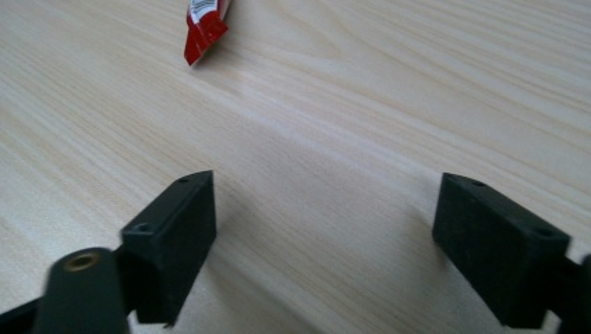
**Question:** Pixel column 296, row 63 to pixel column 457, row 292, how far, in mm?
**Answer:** 110 millimetres.

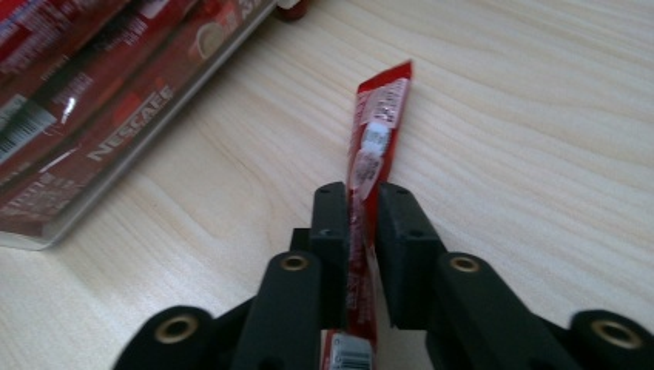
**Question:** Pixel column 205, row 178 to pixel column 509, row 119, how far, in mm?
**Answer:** 129 millimetres.

